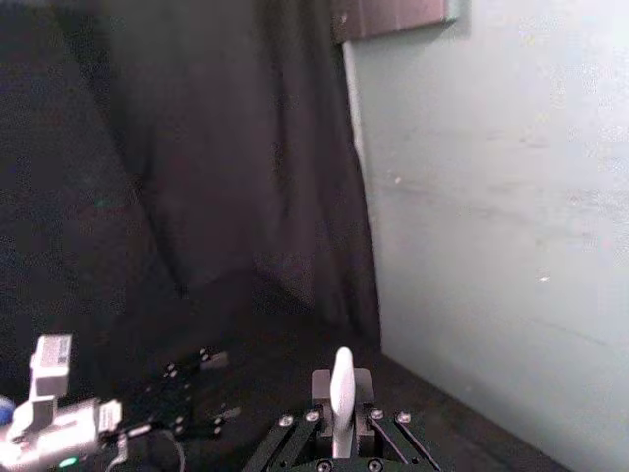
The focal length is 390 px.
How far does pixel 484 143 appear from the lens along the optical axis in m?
0.683

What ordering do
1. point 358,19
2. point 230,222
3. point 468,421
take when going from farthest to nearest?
point 230,222 → point 358,19 → point 468,421

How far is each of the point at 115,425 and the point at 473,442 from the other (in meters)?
0.421

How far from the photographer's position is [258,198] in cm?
92.4

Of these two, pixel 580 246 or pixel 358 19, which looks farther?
pixel 358 19

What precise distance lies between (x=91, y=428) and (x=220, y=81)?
25.66 inches

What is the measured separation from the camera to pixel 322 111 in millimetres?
866

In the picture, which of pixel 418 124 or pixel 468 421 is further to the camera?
pixel 418 124

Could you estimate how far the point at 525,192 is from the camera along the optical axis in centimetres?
65.9

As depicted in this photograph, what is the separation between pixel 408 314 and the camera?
3.348 ft

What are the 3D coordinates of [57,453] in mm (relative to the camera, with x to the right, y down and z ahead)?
(-268, 227, 401)

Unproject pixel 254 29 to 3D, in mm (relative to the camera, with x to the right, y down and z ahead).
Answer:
(-122, -423, 784)

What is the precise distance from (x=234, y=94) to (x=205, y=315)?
0.472 m

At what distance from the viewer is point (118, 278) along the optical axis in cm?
82.7

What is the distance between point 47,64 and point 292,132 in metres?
0.469

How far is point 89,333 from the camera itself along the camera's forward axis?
2.705ft

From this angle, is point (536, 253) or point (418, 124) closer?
point (536, 253)

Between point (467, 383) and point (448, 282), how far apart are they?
0.279 metres

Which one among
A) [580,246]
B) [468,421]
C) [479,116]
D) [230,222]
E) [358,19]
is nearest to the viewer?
[468,421]

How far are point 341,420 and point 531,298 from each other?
709mm

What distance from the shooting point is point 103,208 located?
0.769 meters

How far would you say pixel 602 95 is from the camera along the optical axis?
52.7 centimetres

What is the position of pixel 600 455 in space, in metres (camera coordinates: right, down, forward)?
(0.550, 0.421, 0.738)
